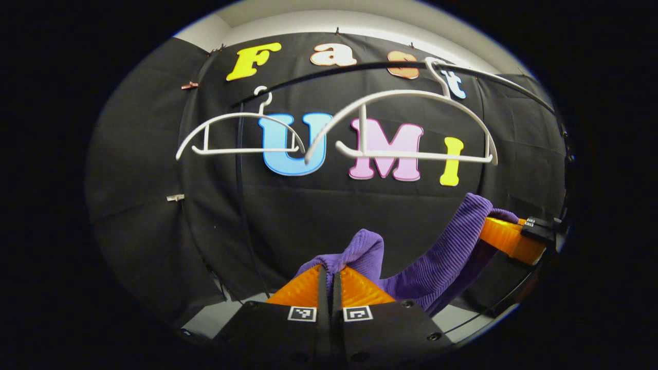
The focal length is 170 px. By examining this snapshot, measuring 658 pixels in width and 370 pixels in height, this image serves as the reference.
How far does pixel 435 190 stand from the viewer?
752 mm

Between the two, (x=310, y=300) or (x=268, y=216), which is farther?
(x=268, y=216)

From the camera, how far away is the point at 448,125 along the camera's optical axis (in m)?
0.67

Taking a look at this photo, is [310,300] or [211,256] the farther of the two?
[211,256]

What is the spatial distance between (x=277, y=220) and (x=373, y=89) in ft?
2.84

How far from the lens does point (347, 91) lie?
63.0 centimetres

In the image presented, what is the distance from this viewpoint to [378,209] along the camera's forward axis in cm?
75.7

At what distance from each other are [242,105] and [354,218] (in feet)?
2.28

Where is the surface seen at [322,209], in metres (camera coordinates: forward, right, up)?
(0.756, -0.032, -0.118)

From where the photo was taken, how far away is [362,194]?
73.5 cm

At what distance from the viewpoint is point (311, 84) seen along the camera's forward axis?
615mm

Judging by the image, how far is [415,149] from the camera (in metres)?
0.69

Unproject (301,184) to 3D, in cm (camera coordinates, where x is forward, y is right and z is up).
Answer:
(71.9, -12.2, 1.7)

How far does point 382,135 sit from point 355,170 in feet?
0.71

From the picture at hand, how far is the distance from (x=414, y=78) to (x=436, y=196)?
0.75m

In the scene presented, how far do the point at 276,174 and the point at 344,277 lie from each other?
2.160ft

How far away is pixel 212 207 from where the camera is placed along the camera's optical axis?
29.05 inches

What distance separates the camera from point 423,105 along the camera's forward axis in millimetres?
642

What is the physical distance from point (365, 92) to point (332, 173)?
463 millimetres

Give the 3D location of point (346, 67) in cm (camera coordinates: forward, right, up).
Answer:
(20.6, 3.0, 23.1)
